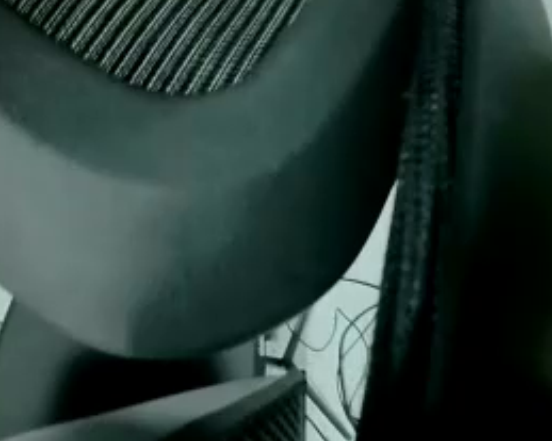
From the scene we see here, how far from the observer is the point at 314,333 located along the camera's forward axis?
0.583 meters

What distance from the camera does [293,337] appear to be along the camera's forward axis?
61.4 centimetres

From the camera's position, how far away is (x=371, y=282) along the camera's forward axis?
1.580 ft

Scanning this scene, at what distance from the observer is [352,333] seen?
486 mm
